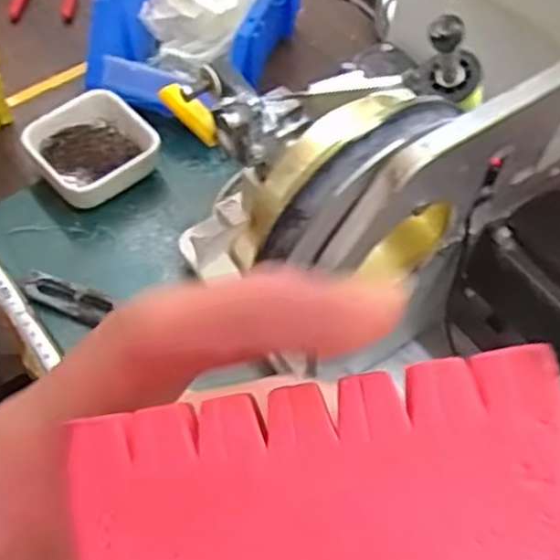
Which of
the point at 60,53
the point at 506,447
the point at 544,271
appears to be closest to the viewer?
the point at 506,447

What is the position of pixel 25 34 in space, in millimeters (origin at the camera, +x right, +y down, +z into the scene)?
(-226, -216, 628)

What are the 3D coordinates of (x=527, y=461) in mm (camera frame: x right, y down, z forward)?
(36, 27, 108)

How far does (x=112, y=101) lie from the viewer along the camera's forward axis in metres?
0.541

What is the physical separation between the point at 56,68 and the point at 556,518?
1.982ft

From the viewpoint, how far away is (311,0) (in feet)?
2.214

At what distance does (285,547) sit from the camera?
10.8cm

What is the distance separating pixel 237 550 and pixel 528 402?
50mm

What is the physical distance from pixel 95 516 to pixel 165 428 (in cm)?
1.9

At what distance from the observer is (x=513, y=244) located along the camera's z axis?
0.371 metres

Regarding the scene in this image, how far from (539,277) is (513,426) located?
27.6cm

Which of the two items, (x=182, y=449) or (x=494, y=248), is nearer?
(x=182, y=449)

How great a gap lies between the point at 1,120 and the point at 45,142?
0.179ft

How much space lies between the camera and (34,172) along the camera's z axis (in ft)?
1.730

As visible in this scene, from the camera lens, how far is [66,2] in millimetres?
652

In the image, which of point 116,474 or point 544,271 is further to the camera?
point 544,271

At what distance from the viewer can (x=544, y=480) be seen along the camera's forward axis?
0.107m

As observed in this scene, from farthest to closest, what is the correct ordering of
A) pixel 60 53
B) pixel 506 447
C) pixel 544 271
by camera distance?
1. pixel 60 53
2. pixel 544 271
3. pixel 506 447

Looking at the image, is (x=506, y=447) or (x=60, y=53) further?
(x=60, y=53)

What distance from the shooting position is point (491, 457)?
0.108 meters

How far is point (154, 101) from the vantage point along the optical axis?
0.537 metres

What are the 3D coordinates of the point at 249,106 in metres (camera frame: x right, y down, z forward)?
(-0.017, -0.091, 0.385)
